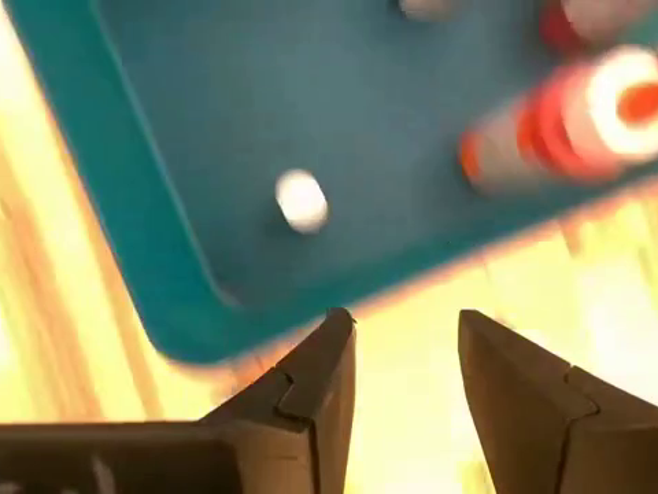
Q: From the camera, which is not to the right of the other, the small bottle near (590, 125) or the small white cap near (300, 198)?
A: The small white cap
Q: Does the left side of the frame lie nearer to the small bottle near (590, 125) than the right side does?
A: No
